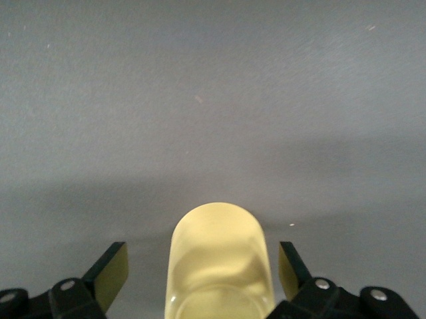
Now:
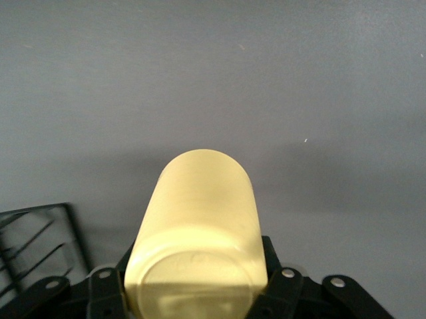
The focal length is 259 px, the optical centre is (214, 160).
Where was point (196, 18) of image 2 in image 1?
[134, 60]
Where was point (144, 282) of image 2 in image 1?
moved
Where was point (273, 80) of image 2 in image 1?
[246, 146]
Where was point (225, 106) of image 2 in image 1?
[180, 181]
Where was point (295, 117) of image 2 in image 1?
[278, 196]
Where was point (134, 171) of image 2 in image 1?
[42, 279]
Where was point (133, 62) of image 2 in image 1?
[41, 119]
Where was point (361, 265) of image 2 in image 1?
out of view
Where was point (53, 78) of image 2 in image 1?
out of view
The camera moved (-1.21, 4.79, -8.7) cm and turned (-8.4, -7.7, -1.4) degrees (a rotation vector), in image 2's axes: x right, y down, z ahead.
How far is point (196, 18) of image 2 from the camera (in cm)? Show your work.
In image 1: (134, 60)
Lens distortion: small
Without the rotation = (134, 60) rotated by (8.4, 7.7, 1.4) degrees = (170, 16)
Shift in x = 170 - 196 = -26 px
Pixels from centre = 170 - 214 = -44 px
Depth = (focal length * move right - pixels from centre * move ahead) / shift = (259 * (-1.21) - (-44) * (-8.7)) / (-26) = (-313.39 - 382.8) / (-26) = -696.19 / (-26) = 26.8 cm
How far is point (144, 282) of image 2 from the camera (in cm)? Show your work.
In image 1: it moved, so can't triangulate
Depth by eye ~ 10.6 cm
